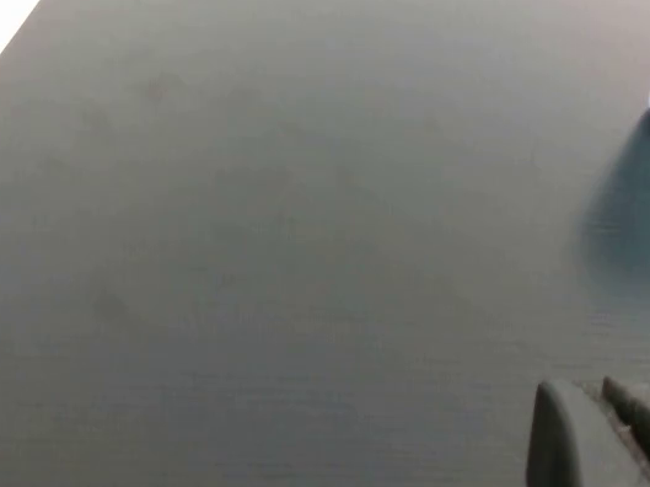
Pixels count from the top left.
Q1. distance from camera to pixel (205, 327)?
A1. About 24.0 centimetres from the camera.

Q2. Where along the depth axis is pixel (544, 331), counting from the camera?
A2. Depth: 23.6 centimetres.

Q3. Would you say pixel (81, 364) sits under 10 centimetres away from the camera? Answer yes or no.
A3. no

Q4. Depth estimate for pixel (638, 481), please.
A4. Estimated at 8.5 centimetres.

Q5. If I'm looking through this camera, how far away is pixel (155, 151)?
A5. Estimated at 30.6 centimetres.

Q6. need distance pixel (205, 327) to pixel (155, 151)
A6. Looks like 9.8 centimetres.

